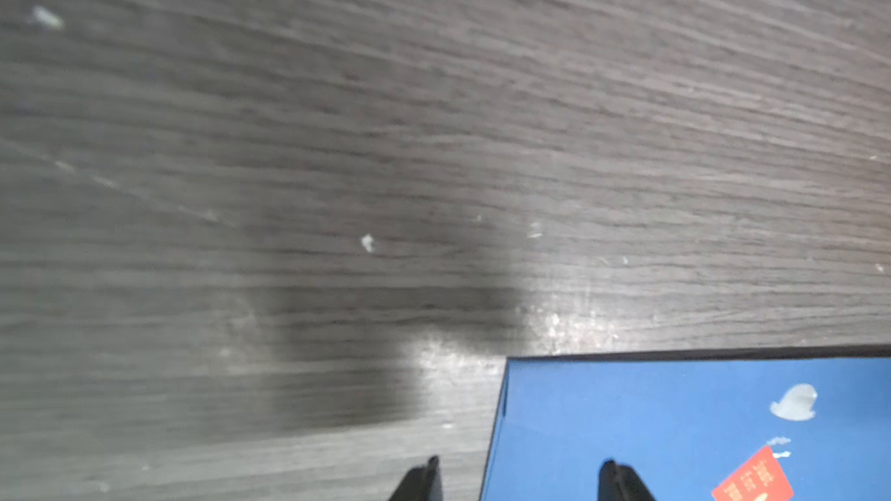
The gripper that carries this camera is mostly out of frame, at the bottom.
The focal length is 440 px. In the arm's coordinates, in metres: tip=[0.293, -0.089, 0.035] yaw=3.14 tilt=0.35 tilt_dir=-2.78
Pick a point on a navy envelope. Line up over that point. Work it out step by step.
Navy envelope: at (681, 417)
Where the gripper would land: (481, 425)
Offset right in the image ≈ 0.063 m
Offset up in the image ≈ -0.014 m
Image right, in the arm's axes = (cos(yaw), sin(yaw)) = (cos(3.14), sin(3.14)) = (-1.000, 0.002)
Image up, in the arm's axes = (-sin(yaw), cos(yaw)) = (-0.002, -1.000)
Move = offset right * image right + offset up * image up = 0.063 * (-1.000, 0.002) + (-0.014) * (-0.002, -1.000) = (-0.063, 0.014) m
Target = tip + move = (0.293, -0.089) + (-0.063, 0.014) = (0.230, -0.075) m
Distance to move = sqrt((-0.063)^2 + 0.014^2) = 0.065 m
Already lined up (within 0.02 m)? 0.065 >= 0.02, so no
